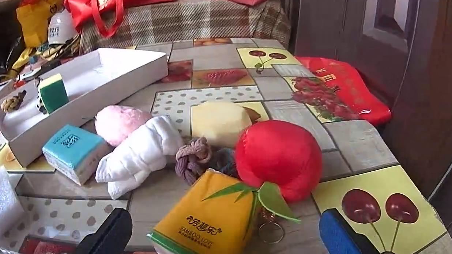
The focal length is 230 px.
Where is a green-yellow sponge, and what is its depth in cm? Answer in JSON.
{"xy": [52, 90], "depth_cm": 25.7}
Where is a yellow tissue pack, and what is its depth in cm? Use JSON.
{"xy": [202, 235], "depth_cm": 13.0}
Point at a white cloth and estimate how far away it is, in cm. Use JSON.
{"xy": [139, 155], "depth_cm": 17.5}
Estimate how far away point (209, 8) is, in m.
0.62
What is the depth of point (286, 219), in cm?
16.9
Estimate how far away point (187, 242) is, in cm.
12.6
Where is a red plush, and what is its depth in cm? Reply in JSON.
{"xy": [275, 151], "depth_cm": 14.5}
